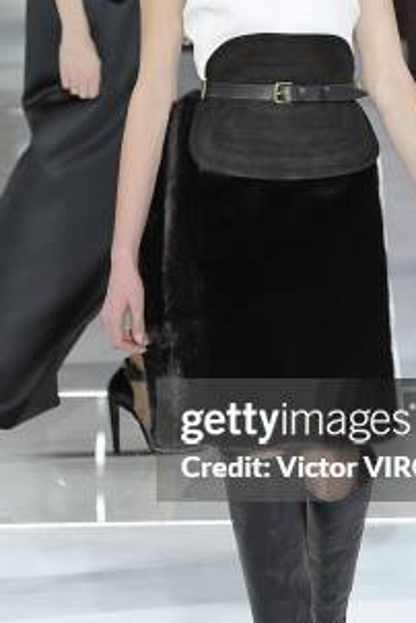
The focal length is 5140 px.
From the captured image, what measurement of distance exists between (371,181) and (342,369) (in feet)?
0.77

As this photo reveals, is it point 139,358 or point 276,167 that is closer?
point 276,167

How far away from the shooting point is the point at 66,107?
8.85m

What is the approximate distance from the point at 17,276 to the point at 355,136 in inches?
108

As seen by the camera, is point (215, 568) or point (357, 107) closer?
point (357, 107)

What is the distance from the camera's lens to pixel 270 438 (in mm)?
6321

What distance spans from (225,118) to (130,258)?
0.21m

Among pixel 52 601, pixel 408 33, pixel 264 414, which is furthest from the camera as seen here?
pixel 408 33

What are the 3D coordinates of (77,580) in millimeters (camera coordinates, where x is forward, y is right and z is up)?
(8258, -210, -433)

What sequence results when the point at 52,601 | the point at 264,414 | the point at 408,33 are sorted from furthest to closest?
the point at 408,33 > the point at 52,601 > the point at 264,414

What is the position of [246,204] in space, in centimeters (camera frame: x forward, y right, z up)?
(624, 5, 13)

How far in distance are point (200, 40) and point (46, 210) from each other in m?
2.67

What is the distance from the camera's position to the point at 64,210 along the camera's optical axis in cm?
893

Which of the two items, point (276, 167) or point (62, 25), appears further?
point (62, 25)

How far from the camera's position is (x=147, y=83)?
627 centimetres

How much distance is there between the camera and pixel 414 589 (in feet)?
26.7

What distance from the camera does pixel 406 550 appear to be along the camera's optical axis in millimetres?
8475

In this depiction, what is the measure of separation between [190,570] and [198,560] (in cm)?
9

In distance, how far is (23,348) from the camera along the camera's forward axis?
902 cm

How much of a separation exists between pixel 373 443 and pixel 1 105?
31.0 feet

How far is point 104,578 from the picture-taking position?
8.27 m

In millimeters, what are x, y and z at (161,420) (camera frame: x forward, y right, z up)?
(6783, -61, -144)

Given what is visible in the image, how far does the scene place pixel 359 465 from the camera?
6.39m
